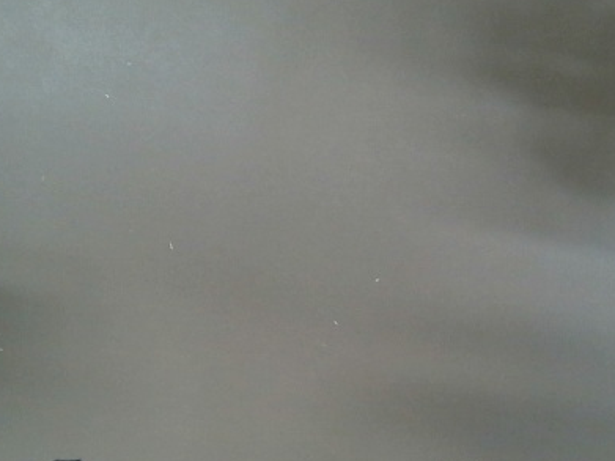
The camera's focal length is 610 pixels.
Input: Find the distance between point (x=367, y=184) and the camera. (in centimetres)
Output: 54.9 centimetres
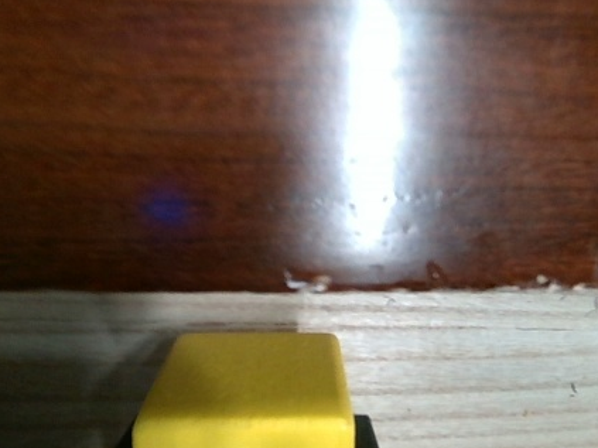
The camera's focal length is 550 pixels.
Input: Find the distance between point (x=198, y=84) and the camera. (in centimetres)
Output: 9.0 centimetres
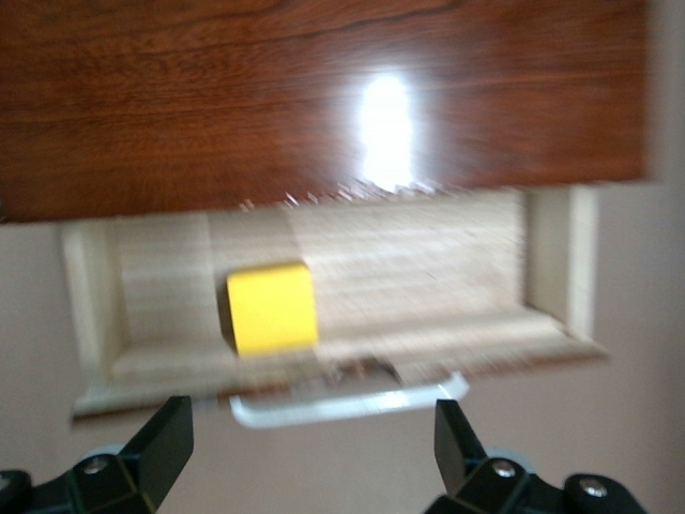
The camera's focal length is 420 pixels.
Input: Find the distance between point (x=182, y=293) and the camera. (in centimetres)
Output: 28.7 centimetres
